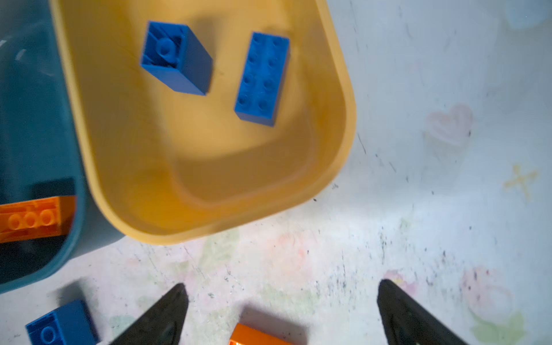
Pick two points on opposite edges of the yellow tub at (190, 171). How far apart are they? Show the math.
True size ≈ 16.6 cm
Edges: (76, 129), (347, 72)
Size in the image = √((347 - 76)² + (129 - 72)²) = 277 px
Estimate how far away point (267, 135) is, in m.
0.173
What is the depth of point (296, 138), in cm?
17.0
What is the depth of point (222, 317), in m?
0.175
